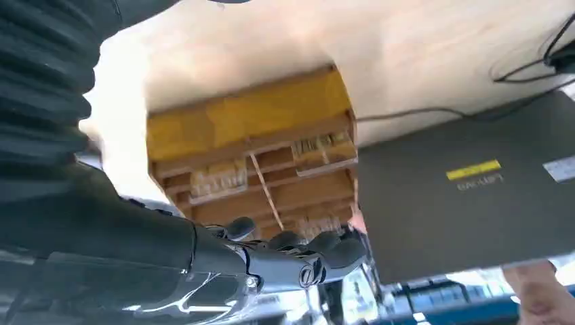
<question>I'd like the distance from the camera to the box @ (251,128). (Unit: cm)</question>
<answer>About 29.0 centimeters.</answer>
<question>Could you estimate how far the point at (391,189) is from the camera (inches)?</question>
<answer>Looks like 19.4 inches.</answer>
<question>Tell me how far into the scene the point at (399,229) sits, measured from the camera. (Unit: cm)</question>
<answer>45.2 centimeters, roughly.</answer>
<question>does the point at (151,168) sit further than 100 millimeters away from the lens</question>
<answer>Yes</answer>
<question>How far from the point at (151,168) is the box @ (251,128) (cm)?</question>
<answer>Around 10.7 centimeters, point to point.</answer>
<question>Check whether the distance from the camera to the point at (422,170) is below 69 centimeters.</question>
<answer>Yes</answer>
